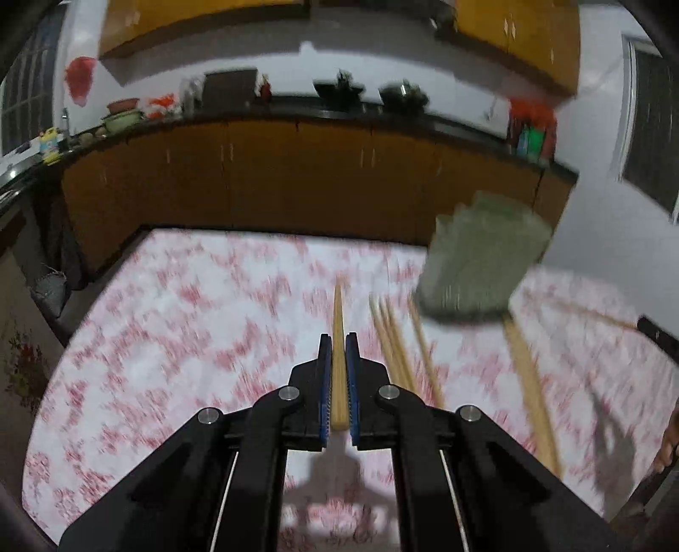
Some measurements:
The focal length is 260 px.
Guess how far the pale green utensil holder @ (479, 263) is from the lens. Roughly is fine. 10 in
Is the spot at pixel (351, 448) nearer to the camera than the spot at pixel (413, 373), or the other way round? the spot at pixel (351, 448)
Looking at this photo, is the table @ (190, 319) or the spot at pixel (234, 180) farther from where the picture was taken? the spot at pixel (234, 180)
Which has the larger depth value, the spot at pixel (233, 145) or the spot at pixel (133, 234)? the spot at pixel (133, 234)
Based on this photo, what's the distance between the spot at pixel (351, 448) and the table @ (190, 319)? Roughly is fine. 8 in
